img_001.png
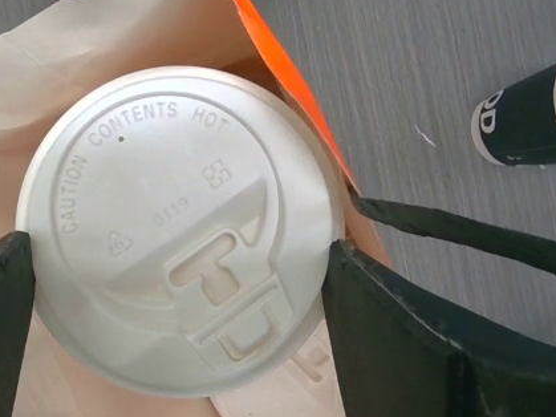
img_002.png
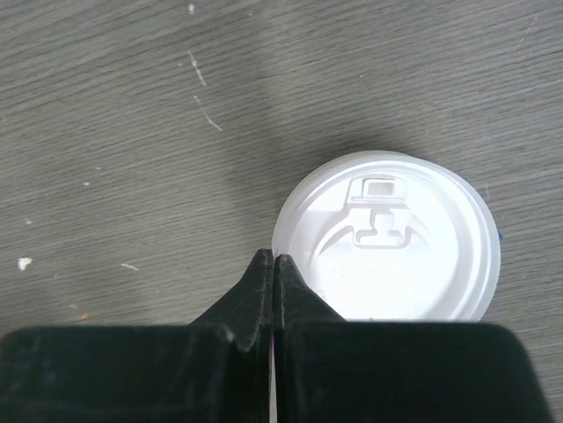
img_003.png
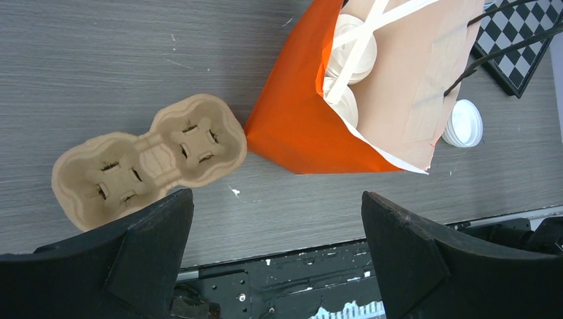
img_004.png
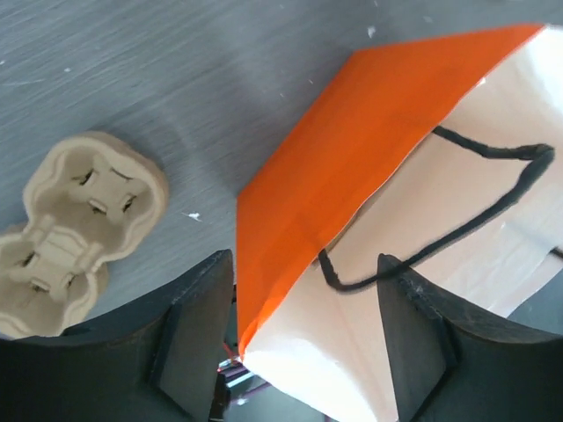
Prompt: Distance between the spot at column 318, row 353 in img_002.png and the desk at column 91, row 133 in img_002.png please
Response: It comes to 19.4cm.

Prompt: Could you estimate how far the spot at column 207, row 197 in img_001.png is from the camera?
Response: Its depth is about 14.1cm.

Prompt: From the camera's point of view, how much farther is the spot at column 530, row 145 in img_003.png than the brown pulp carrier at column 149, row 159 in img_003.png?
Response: Estimated 30.9cm.

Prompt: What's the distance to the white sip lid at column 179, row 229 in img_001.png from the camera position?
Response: Maybe 14.0cm.

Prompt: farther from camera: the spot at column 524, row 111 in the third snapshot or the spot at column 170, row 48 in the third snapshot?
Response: I'd go with the spot at column 524, row 111 in the third snapshot.

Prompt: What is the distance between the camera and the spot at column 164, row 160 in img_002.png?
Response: Estimated at 19.2cm.

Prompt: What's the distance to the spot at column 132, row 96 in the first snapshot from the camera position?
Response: It's about 14.0cm away.

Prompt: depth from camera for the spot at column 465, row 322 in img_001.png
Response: That's 9.7cm.

